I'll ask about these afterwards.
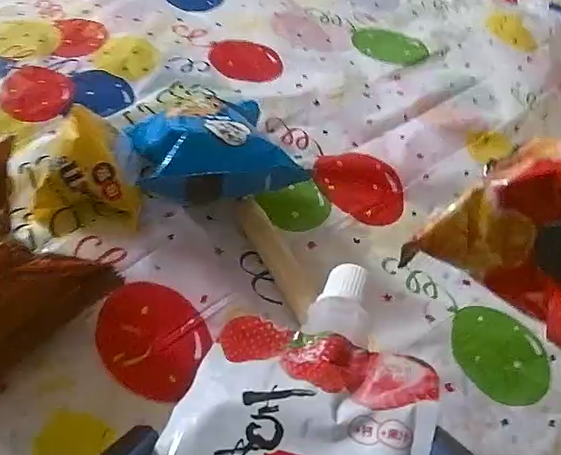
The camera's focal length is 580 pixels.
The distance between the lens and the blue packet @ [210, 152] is 23.0 cm.
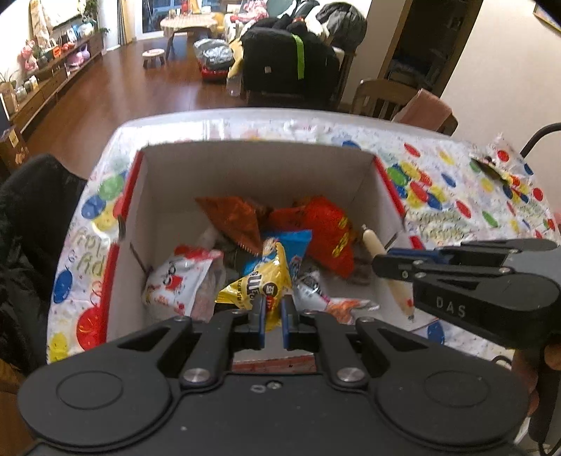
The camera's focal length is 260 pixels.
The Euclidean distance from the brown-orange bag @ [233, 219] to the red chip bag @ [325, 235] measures 9.7 cm.
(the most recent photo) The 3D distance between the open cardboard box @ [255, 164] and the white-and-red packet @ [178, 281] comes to 15.4 cm.
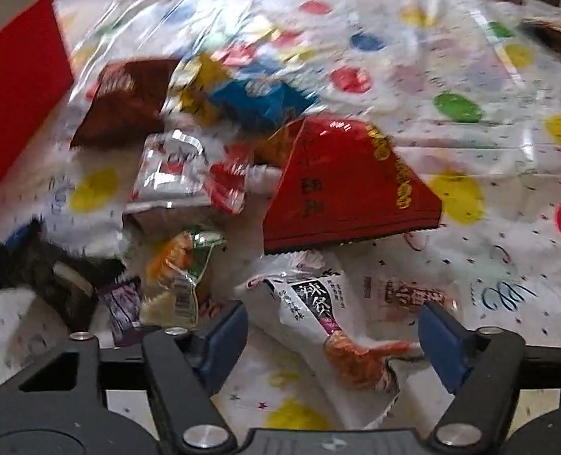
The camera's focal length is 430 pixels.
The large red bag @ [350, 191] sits 23.4 cm from the camera.
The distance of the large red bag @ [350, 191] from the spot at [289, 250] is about 4.7 cm.
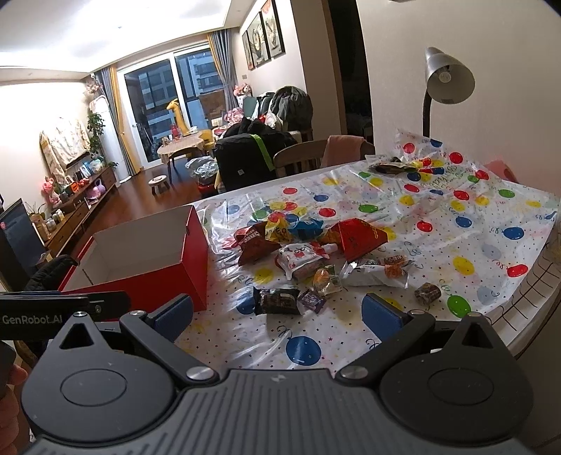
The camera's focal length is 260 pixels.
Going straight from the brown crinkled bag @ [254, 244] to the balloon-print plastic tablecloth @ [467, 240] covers 43.6 cm.
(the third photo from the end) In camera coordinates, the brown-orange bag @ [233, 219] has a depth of 25.8 cm.
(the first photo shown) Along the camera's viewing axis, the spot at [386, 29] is 38.5 cm out.
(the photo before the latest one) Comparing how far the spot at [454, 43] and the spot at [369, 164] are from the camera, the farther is the spot at [454, 43].
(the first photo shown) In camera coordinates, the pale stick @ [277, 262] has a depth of 25.0 cm.
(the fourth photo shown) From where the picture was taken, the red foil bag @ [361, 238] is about 44.5 cm away.
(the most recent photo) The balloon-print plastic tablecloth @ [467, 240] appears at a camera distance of 43.6 cm.
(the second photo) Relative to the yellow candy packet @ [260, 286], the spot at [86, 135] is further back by 136.0 cm.
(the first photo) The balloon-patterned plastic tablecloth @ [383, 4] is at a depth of 40.9 cm.
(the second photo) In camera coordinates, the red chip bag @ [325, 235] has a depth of 27.3 cm.
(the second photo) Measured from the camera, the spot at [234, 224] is 25.8 cm away.
